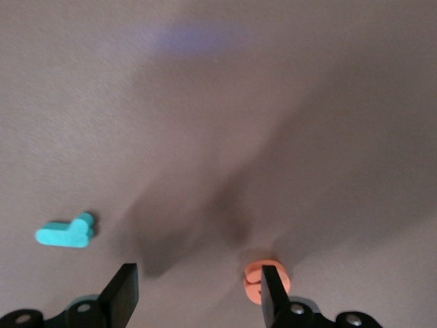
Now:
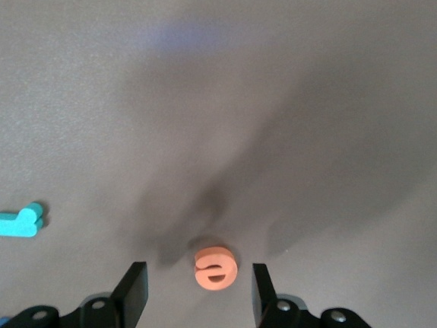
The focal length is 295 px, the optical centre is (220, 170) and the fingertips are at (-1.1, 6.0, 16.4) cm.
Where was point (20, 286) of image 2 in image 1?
[70, 295]
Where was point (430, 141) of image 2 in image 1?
out of view
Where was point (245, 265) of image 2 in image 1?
[297, 279]
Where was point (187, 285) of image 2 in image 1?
[238, 299]
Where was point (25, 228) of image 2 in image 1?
[76, 238]
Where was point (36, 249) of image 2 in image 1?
[87, 259]
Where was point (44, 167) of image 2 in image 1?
[90, 175]
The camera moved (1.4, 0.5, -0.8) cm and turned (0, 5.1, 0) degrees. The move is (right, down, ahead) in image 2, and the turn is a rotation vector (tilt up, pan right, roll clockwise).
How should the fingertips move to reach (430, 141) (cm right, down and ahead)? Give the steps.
Match in image 1: out of view, so can't triangulate
Depth: about 17.1 cm
Right of the camera = (x - centre x) * depth / focal length = (430 - 220) * 17.1 / 295 = 12.2 cm
Down from the camera = (y - centre y) * depth / focal length = (141 - 170) * 17.1 / 295 = -1.7 cm
From the fingertips = (right, down, depth) - fingertips = (12.2, -1.7, 17.1) - (-1.1, 6.0, 16.4) = (13.3, -7.7, 0.7) cm
Between the fingers? no
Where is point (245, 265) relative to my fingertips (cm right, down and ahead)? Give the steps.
Match in image 1: (297, 279)
Lens distortion: small
Corrected for the turn = (297, 279) rotated by (0, -5.1, 0) degrees = (270, 277)
Parallax in x = 270 - 245 = 25 px
Pixels from centre = 270 - 220 = 50 px
Depth = (focal length * move right - pixels from centre * move ahead) / parallax = (295 * 1.4 - 50 * (-0.8)) / 25 = (413 - (-40)) / 25 = 453 / 25 = 18.1 cm
Right of the camera = (x - centre x) * depth / focal length = (245 - 220) * 18.1 / 295 = 1.5 cm
Down from the camera = (y - centre y) * depth / focal length = (265 - 170) * 18.1 / 295 = 5.8 cm
From the fingertips = (right, down, depth) - fingertips = (1.5, 5.8, 18.1) - (-1.1, 6.0, 16.4) = (2.6, -0.2, 1.7) cm
Between the fingers? no
